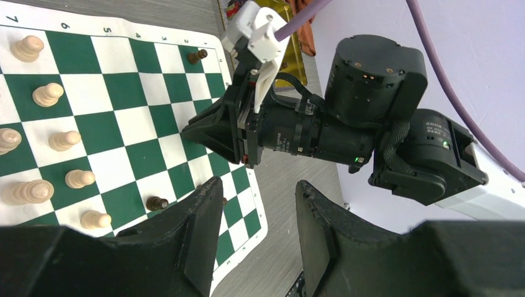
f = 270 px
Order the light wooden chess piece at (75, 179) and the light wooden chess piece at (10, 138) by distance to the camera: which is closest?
the light wooden chess piece at (10, 138)
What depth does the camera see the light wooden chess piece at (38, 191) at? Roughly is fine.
17 centimetres
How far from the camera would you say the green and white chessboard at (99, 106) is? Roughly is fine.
26 centimetres
